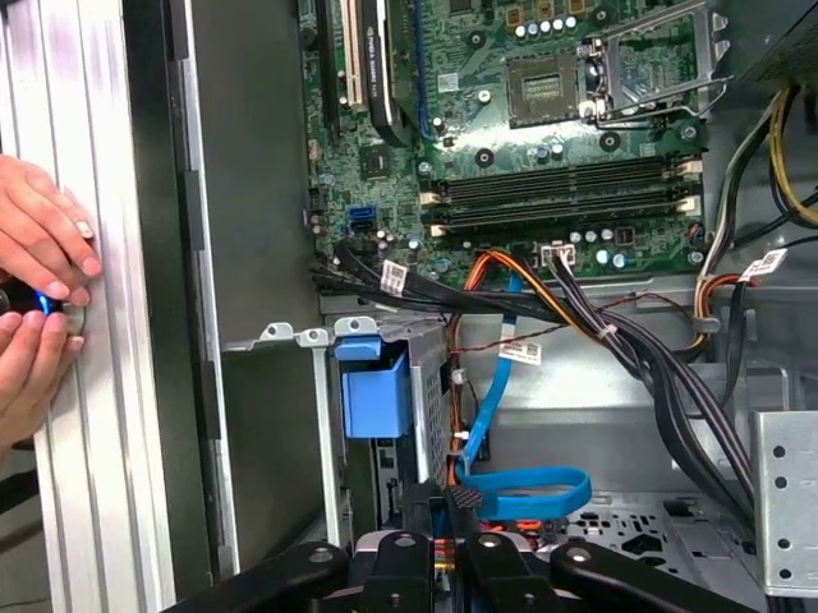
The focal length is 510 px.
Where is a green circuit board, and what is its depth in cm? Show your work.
Position in the image: (355, 171)
Edges: (308, 149), (705, 130)
Span in the image = sqrt((705 - 308)^2 + (149 - 130)^2) = 397 px
True span: about 24.8 cm
Depth = focal length * true span / span in the image = 510 * 24.8 / 397 = 31.9 cm
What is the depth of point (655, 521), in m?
0.305
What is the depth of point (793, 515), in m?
0.161
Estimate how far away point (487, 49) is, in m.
0.320
